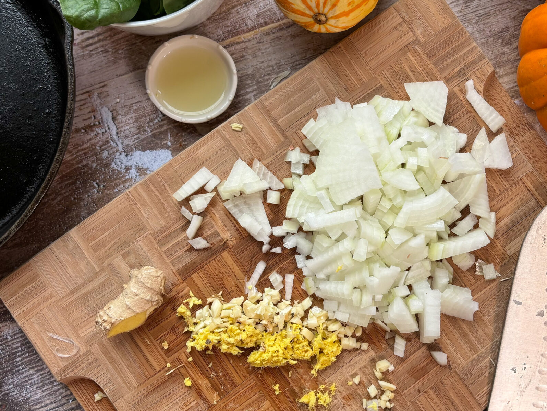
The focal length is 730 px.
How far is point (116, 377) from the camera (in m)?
0.463
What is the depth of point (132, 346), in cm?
46.4
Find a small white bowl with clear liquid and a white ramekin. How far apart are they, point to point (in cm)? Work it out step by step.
Small white bowl with clear liquid: pixel (191, 79), depth ≈ 48.4 cm
White ramekin: pixel (191, 43), depth ≈ 47.8 cm
Offset across the image ≈ 2.3 cm
Depth offset = 48.4 - 47.8 = 0.6 cm
Total distance = √(offset across the image² + depth offset²) = √(2.3² + 0.6²) = 2.4 cm
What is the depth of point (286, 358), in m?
0.452
